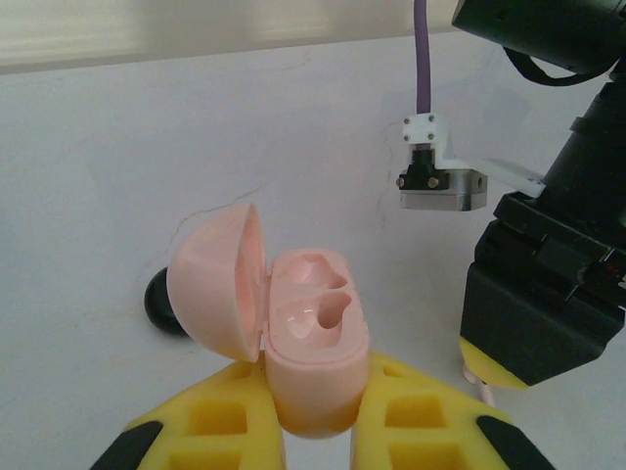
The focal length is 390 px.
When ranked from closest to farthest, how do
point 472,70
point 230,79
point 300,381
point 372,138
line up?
point 300,381
point 372,138
point 230,79
point 472,70

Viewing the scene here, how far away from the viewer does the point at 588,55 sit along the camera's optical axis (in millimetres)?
145

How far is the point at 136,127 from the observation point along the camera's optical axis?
0.374m

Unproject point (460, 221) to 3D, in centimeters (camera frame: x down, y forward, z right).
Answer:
(-0.9, 32.7, 12.5)

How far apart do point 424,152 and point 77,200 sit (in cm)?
26.0

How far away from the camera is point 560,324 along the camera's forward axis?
0.512 ft

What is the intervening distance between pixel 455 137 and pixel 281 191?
221mm

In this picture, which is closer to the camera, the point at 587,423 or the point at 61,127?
the point at 587,423

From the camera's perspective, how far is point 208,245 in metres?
0.073

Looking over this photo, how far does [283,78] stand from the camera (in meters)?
0.481

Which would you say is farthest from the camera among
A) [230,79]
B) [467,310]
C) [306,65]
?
[306,65]

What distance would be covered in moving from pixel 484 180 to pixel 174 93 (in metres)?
0.354

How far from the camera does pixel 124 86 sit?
0.427 metres

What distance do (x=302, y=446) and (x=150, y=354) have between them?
3.90 inches

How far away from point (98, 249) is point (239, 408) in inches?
9.55

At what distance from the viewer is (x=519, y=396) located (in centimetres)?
22.4

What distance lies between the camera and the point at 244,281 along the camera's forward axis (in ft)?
0.265

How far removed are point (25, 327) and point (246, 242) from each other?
0.688 feet

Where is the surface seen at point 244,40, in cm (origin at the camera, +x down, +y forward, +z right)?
(-27.6, 54.9, -10.1)

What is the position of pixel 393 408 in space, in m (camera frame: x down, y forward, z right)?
(0.031, 0.068, 0.014)

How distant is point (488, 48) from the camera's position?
64.8 cm

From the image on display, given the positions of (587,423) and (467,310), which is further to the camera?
(587,423)

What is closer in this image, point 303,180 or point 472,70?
point 303,180
